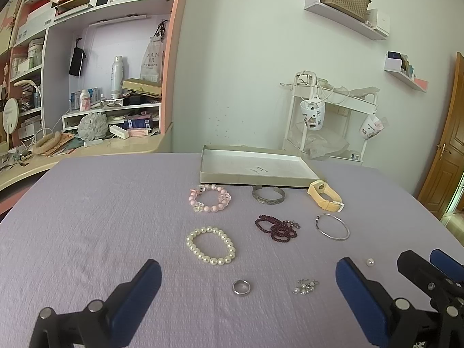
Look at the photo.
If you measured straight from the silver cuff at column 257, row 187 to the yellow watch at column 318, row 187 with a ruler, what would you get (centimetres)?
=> 13.4 centimeters.
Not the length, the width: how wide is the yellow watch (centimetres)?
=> 8.5 centimeters.
